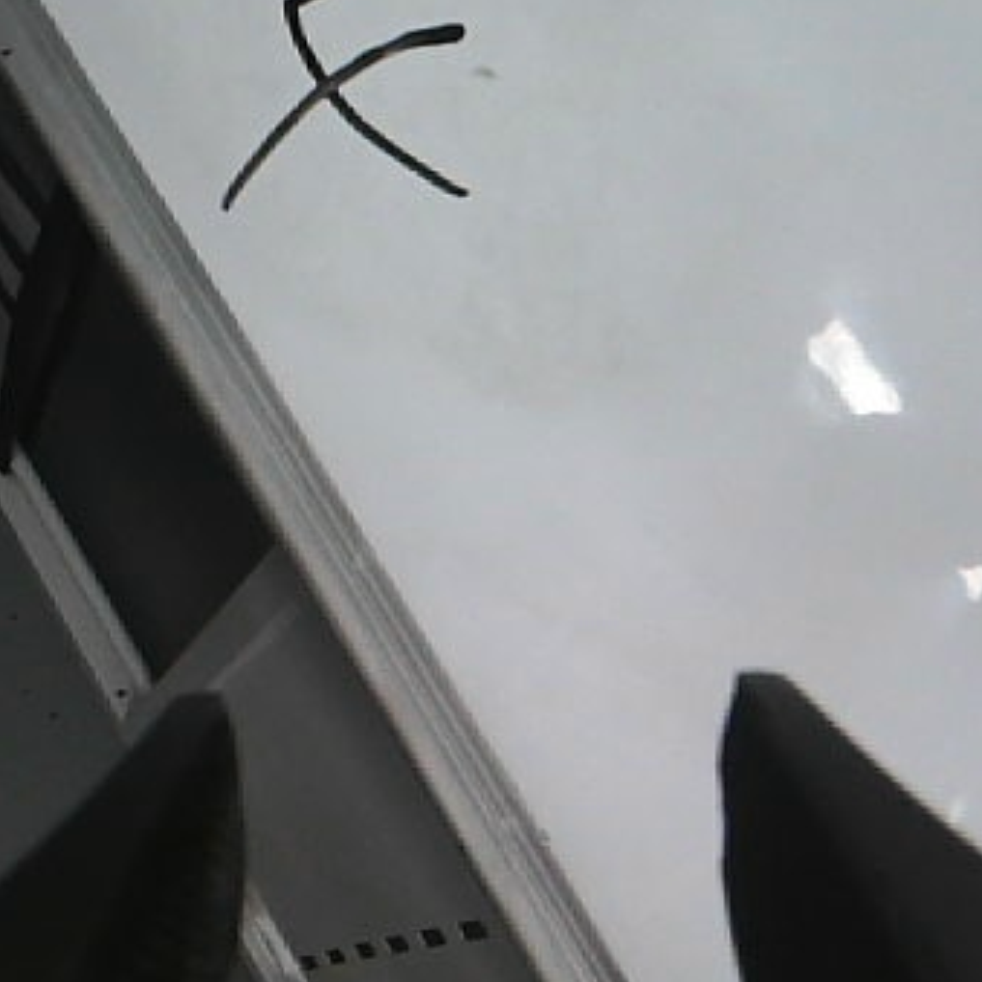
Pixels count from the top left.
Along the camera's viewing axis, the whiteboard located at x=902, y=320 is 30.6 cm out.
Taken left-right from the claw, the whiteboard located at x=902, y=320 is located 9.0 cm to the right.
